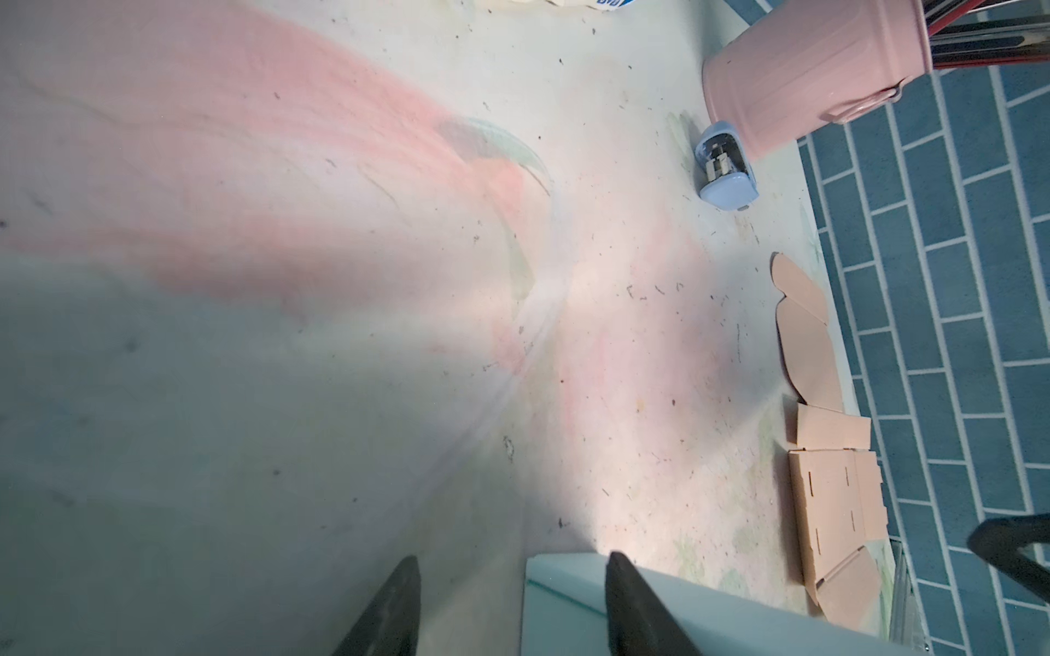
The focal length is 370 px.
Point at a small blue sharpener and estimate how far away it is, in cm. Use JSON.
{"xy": [730, 189], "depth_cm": 26.2}
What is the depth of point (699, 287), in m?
0.248
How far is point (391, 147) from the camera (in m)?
0.119
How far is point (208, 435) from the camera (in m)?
0.081
